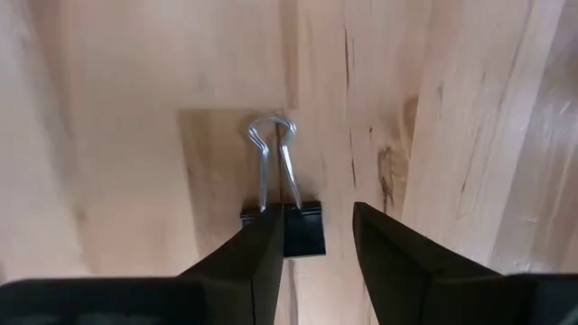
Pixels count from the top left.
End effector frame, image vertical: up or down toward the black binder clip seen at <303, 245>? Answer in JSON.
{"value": "down"}

